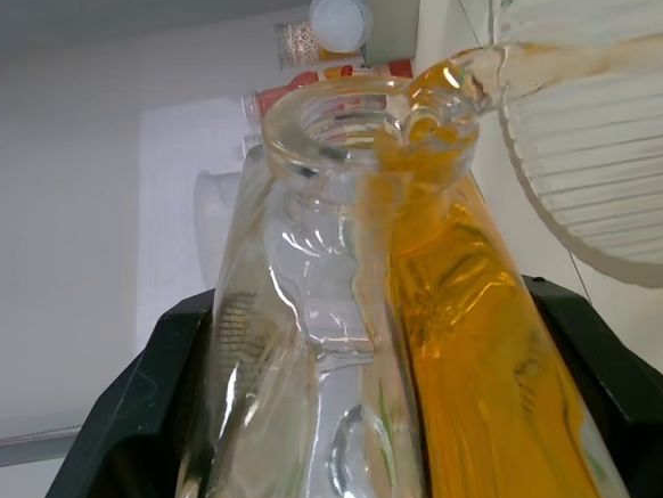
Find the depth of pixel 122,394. I'd estimate 6.1 centimetres.
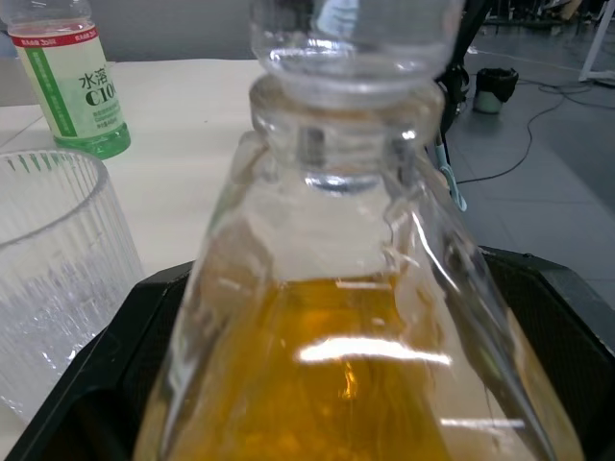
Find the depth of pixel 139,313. I'd estimate 6.4 centimetres.
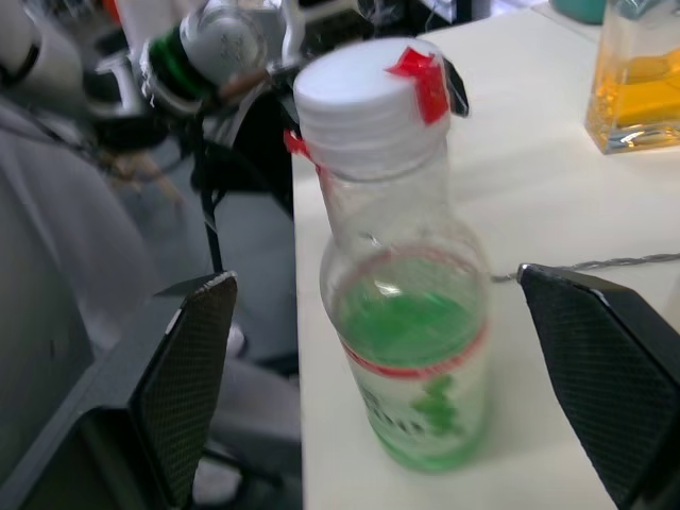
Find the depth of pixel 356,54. I'd estimate 11.2 centimetres.
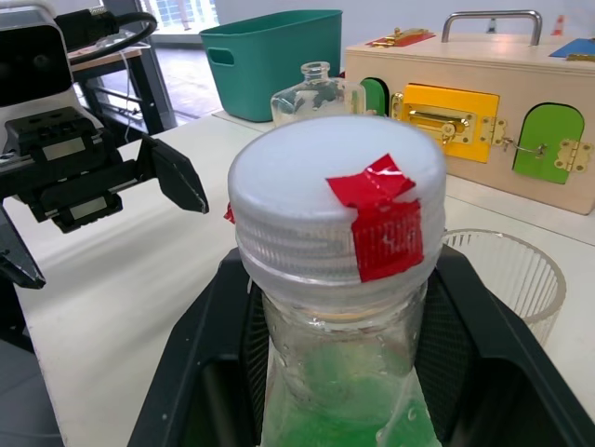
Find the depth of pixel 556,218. I'd estimate 34.5 centimetres.
